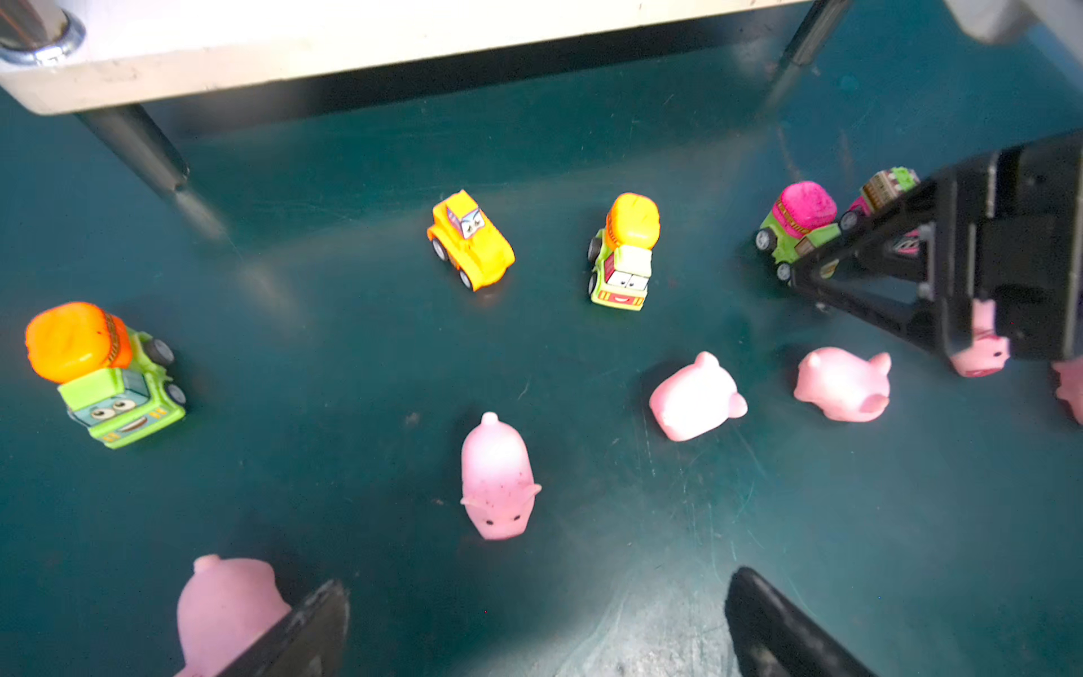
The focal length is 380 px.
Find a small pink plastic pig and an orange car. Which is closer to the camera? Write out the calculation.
Small pink plastic pig: pixel (502, 489), depth ≈ 15.6 cm
Orange car: pixel (468, 241), depth ≈ 19.2 cm
Comparison: 15.6 < 19.2
Closer to the camera: small pink plastic pig
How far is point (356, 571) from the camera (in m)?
0.162
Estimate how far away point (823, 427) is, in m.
0.209
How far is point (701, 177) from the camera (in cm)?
25.6
